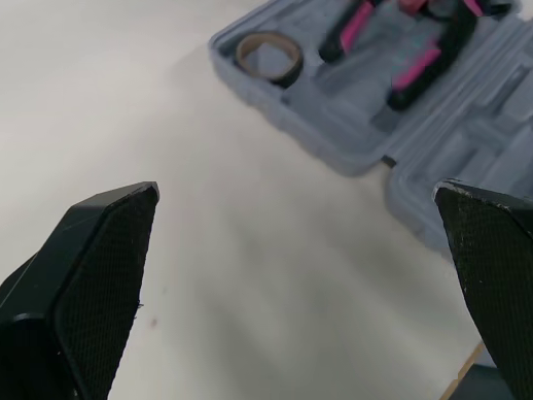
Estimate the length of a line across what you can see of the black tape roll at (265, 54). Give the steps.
Actual span: about 4.2 cm
Opposite edges: (237, 43), (302, 68)
Span in the image = sqrt((302 - 237)^2 + (68 - 43)^2) = 70 px
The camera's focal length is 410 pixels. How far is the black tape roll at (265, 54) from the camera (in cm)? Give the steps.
Distance from the camera = focal length * actual span / span in the image = 410 * 4.2 / 70 = 24.6 cm
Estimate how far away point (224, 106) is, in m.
0.234
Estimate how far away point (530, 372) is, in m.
0.067
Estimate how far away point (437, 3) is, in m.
0.283
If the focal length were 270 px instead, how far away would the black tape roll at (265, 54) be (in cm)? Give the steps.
Distance from the camera = focal length * actual span / span in the image = 270 * 4.2 / 70 = 16.2 cm
